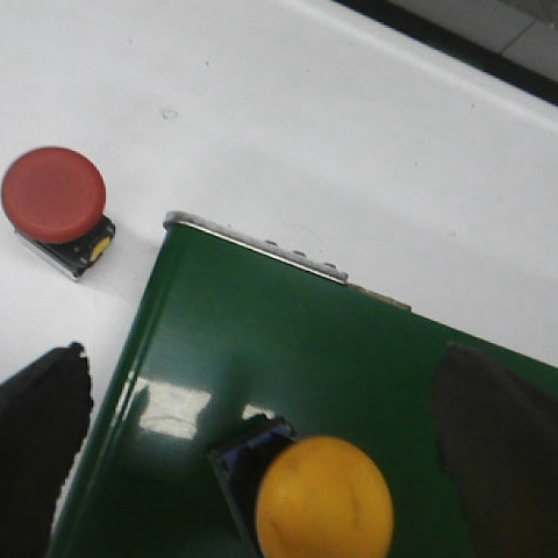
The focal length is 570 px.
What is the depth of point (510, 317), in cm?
34.4
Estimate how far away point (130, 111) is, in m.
0.317
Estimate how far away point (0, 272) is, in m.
0.281
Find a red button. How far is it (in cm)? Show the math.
Position in the image: (52, 194)
Opposite edges: (53, 147), (53, 242)
Span in pixels = 242 - 147 = 95 px
True span: about 3.8 cm
Distance from the camera = focal length * true span / span in pixels = 570 * 3.8 / 95 = 22.8 cm
